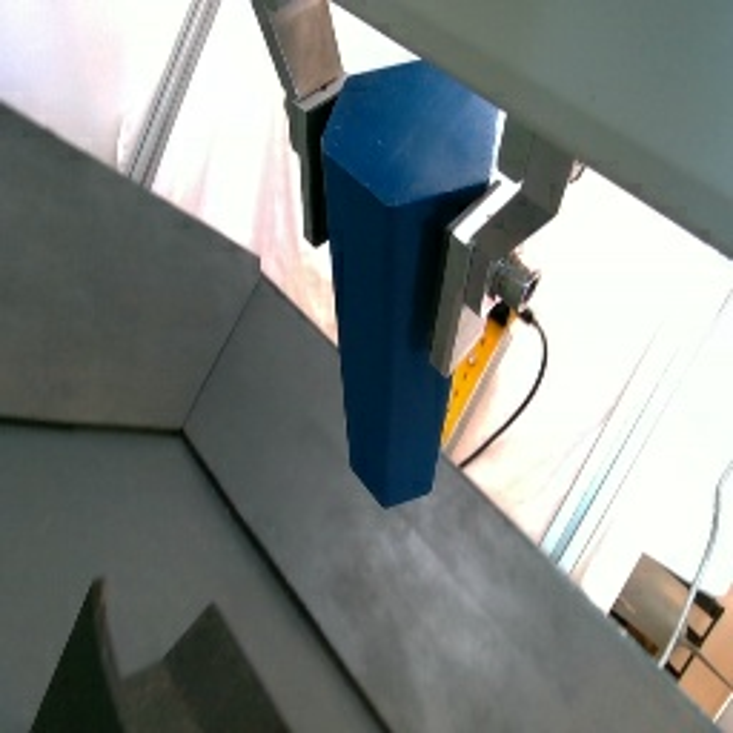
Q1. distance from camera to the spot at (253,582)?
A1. Somewhere near 41.3 cm.

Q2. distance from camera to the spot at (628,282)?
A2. Somewhere near 53.2 cm.

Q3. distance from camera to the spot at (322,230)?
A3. Somewhere near 15.2 cm.

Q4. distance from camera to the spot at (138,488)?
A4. Somewhere near 41.0 cm.

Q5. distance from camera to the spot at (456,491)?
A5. Somewhere near 48.8 cm.

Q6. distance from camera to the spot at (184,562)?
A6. Somewhere near 37.7 cm.

